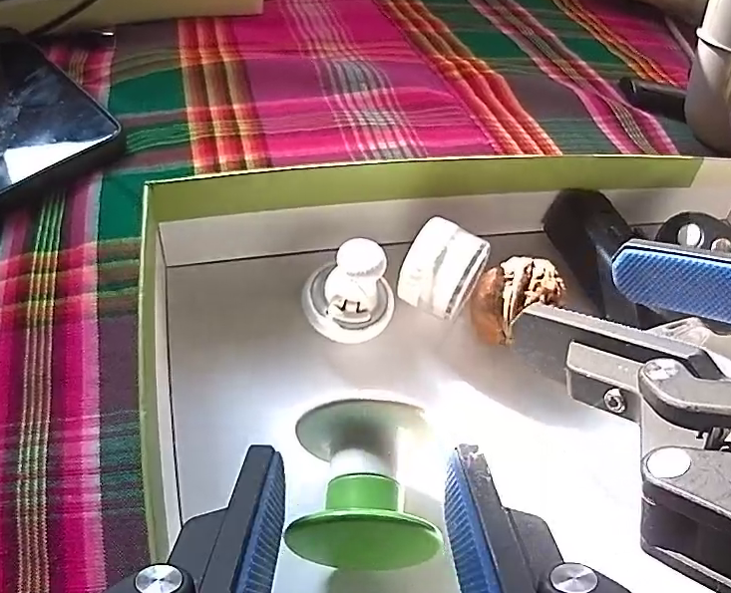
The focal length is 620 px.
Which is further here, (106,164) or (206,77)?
(206,77)

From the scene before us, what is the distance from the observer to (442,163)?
188 mm

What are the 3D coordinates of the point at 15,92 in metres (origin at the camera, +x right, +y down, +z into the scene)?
(-0.163, -0.096, 0.242)

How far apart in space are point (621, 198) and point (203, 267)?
153 mm

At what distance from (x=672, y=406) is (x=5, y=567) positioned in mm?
155

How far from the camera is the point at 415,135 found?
0.844ft

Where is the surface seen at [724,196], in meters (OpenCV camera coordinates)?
(0.155, -0.043, 0.231)

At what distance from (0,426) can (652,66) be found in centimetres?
40.5

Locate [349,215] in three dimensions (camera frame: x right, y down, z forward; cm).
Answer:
(-0.5, -2.5, 19.2)

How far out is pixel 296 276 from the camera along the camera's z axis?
0.19 meters

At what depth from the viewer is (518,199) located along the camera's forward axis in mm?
205

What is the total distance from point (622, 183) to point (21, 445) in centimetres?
21.8

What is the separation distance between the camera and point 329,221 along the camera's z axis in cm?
19.2

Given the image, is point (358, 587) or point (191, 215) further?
point (191, 215)

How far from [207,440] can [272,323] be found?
4.2 centimetres

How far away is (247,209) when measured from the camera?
0.597 feet

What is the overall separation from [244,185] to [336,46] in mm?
171

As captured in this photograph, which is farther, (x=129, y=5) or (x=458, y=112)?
(x=129, y=5)

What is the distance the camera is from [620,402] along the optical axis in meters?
0.12

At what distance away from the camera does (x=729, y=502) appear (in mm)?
73

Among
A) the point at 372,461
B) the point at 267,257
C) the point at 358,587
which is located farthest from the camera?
the point at 267,257

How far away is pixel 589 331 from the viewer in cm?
13.4

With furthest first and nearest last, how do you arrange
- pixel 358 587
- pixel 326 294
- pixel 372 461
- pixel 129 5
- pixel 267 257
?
pixel 129 5, pixel 267 257, pixel 326 294, pixel 358 587, pixel 372 461
